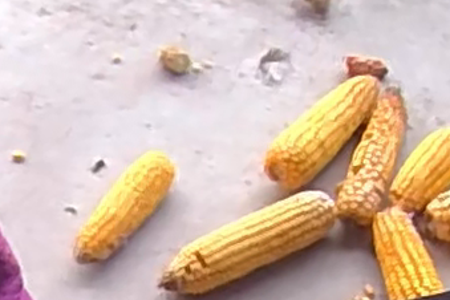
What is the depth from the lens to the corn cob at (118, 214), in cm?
83.9
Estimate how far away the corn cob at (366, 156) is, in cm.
88.5
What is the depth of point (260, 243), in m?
0.786
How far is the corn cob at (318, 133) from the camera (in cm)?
90.9
